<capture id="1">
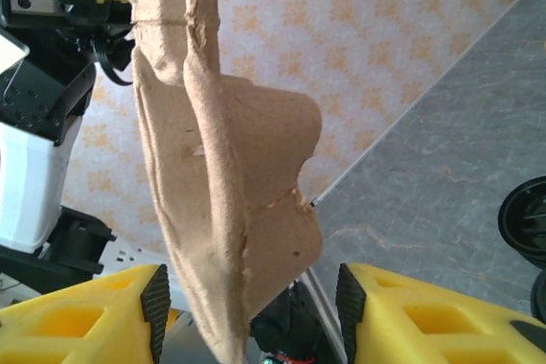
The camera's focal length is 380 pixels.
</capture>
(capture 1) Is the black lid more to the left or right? right
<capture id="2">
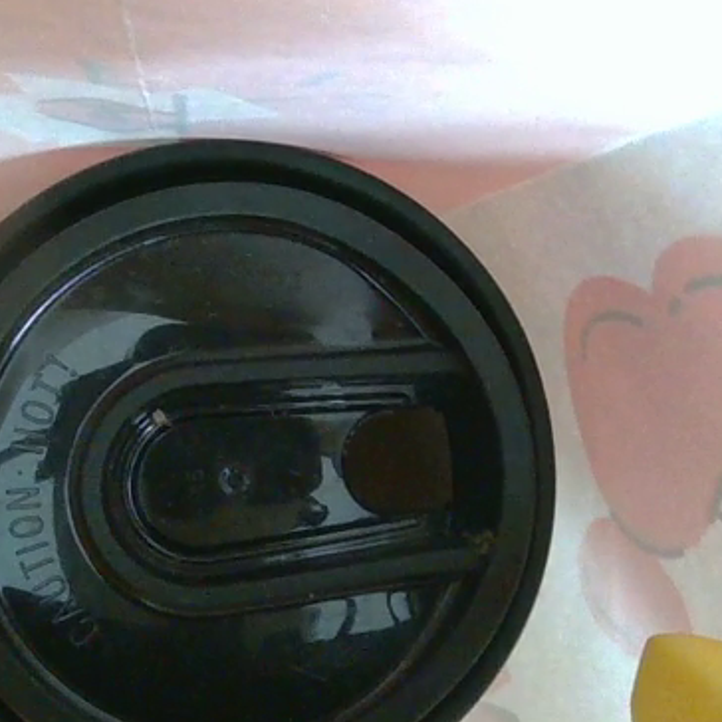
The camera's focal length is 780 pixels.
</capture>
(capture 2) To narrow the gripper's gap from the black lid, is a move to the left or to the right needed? left
